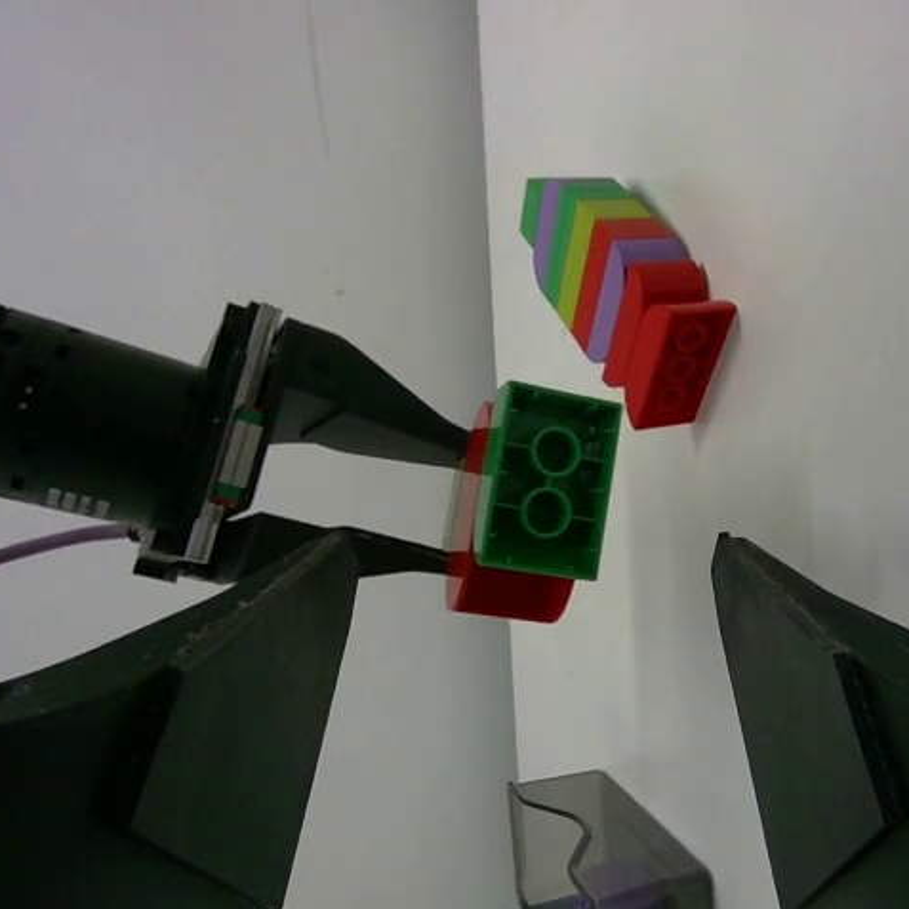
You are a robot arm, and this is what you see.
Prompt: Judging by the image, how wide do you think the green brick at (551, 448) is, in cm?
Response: I'd put it at 3 cm.

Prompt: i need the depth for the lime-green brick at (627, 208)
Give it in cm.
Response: About 35 cm from the camera.

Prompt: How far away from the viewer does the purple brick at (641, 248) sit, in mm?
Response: Looks like 327 mm.

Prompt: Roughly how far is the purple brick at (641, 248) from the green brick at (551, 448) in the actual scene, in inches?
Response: Roughly 6 in.

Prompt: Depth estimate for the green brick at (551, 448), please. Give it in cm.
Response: Estimated at 19 cm.

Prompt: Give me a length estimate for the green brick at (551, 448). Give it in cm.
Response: It's 5 cm long.

